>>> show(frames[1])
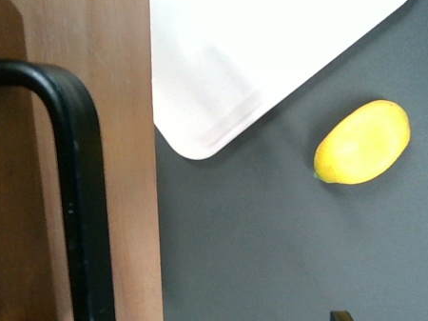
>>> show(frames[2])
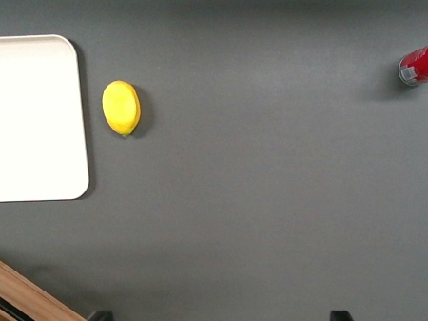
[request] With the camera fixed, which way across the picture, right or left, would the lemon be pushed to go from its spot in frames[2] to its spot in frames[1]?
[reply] right
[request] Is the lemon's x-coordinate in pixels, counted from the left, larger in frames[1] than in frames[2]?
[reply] yes
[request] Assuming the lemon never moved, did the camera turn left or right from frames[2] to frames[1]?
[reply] left
